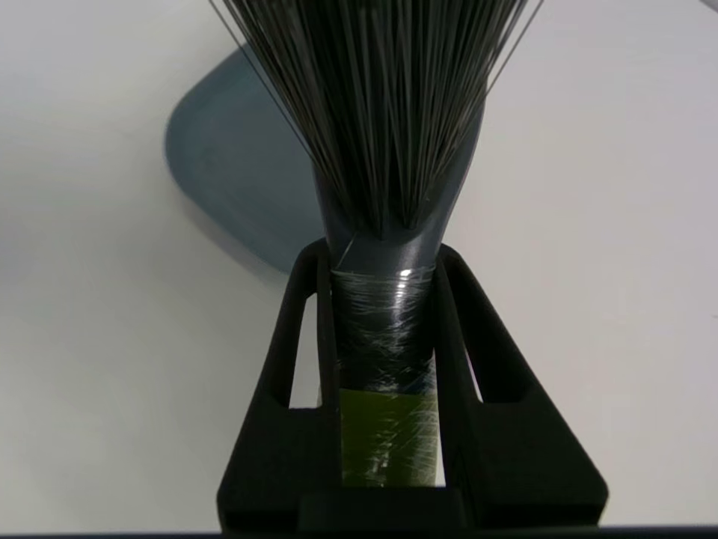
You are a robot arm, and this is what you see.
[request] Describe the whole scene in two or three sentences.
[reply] A black two-fingered gripper is holding a dark bundle of stiff bristles fanning out from a handle wrapped in shiny clear film, with a yellow-green section near the gripper's base. Behind it, a grey-blue flat item with rounded corners rests on a plain white surface. The background is softly blurred and mostly empty.
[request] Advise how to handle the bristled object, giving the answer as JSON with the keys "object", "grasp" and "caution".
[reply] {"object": "dark bristled brush-like object", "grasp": "hold it by the wrapped handle, below the bristles", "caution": "avoid bending the thin bristles or letting the smooth wrapping slip"}
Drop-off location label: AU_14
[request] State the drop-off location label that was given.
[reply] AU_14
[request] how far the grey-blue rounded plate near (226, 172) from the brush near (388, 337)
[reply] 19.0 centimeters
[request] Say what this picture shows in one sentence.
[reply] A black gripper holds a brush-like object with dark bristles and a clear-wrapped handle above a white surface with a grey-blue rounded item on it.
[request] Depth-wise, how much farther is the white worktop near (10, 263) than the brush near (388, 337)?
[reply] 13.2 centimeters
